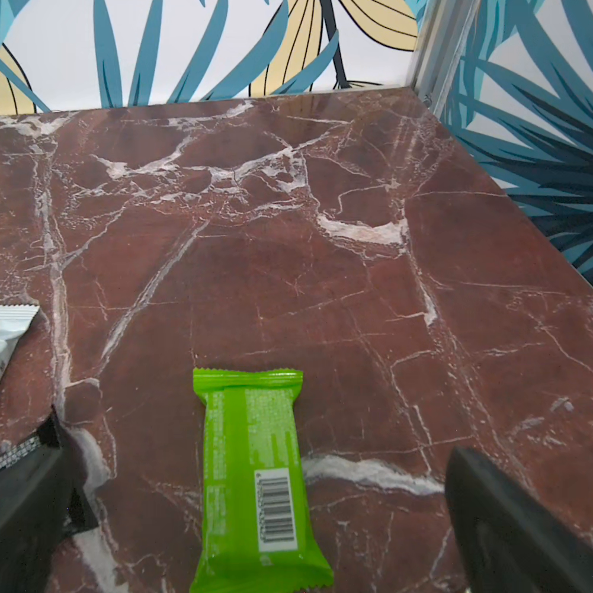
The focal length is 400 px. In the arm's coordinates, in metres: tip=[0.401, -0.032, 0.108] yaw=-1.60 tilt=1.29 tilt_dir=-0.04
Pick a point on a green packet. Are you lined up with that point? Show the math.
Green packet: pixel (263, 558)
Going straight down, the gripper lands at: (251, 554)
Error right in the picture ≈ 0.004 m
Error up in the picture ≈ -0.001 m
Picture right, in the arm's axes = (cos(yaw), sin(yaw)) = (cos(-1.60), sin(-1.60)) = (-0.029, -1.000)
Picture up, in the arm's axes = (-sin(yaw), cos(yaw)) = (1.000, -0.029)
Move = error right * picture right + error up * picture up = 0.004 * (-0.029, -1.000) + (-0.001) * (1.000, -0.029) = (-0.001, -0.004) m
Goal = tip + move = (0.401, -0.032) + (-0.001, -0.004) = (0.400, -0.036) m
Length of the move = sqrt((-0.001)^2 + (-0.004)^2) = 0.004 m
Lined up (within 0.02 m)? 0.004 < 0.02, so yes
